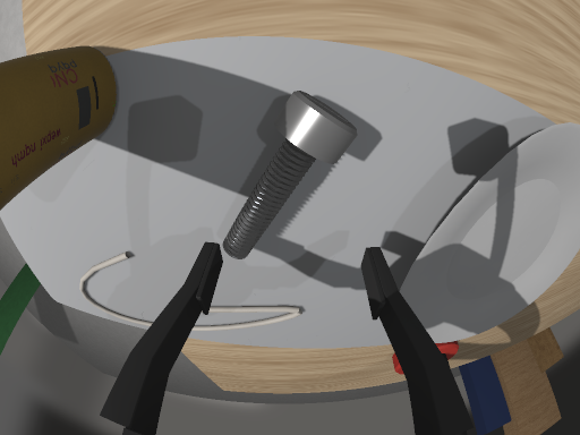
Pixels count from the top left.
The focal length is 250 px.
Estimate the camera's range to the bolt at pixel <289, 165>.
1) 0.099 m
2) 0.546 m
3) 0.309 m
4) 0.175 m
1)
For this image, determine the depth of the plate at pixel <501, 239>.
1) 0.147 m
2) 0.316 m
1)
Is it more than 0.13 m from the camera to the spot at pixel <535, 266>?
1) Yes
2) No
1)
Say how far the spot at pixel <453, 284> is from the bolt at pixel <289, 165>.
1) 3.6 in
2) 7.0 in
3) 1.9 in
2)
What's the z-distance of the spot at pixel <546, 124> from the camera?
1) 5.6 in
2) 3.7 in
2)
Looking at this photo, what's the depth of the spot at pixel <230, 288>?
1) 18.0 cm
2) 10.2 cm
1)
